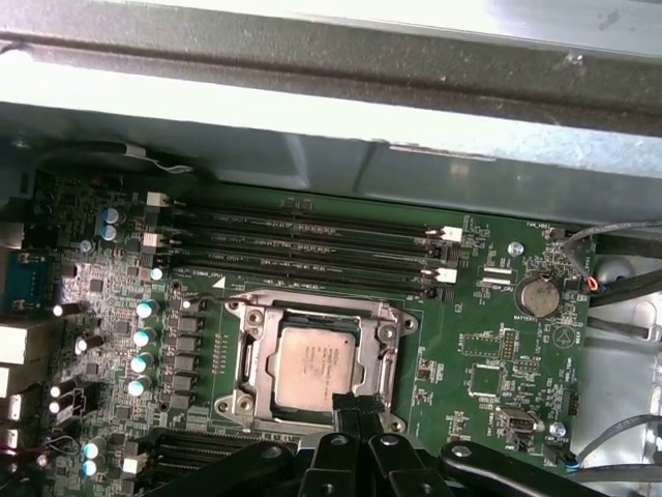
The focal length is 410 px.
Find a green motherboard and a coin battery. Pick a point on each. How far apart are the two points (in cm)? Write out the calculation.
Green motherboard: at (486, 343), depth ≈ 21.9 cm
Coin battery: at (538, 297), depth ≈ 21.3 cm
Difference in the image plane ≈ 3.5 cm
Depth difference = 21.9 - 21.3 = 0.6 cm
Distance = √(difference in the image plane² + depth difference²) = √(3.5² + 0.6²) = 3.6 cm
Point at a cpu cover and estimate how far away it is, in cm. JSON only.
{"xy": [260, 347], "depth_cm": 21.1}
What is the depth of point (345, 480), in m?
0.086
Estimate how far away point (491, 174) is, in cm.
13.5
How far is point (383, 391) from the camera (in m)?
0.213
